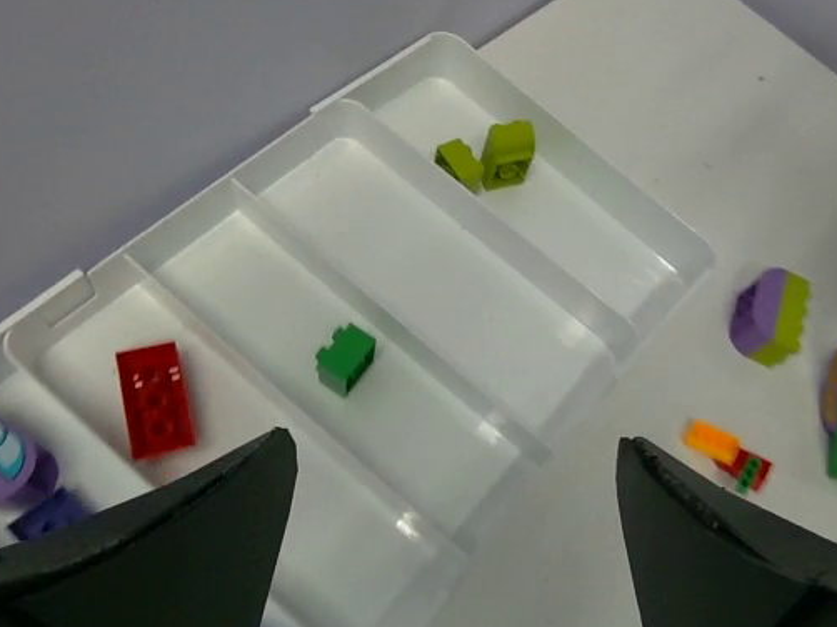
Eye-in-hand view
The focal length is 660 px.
Splitting the image with a vertical line between the dark green brick located at (345, 359) and the red brick located at (155, 399), is the dark green brick located at (345, 359) in the left or right part? right
On the horizontal interval spanning the centers of the dark green brick located at (345, 359) and the red brick located at (155, 399), which end, left or right, is the dark green brick located at (345, 359) at? right
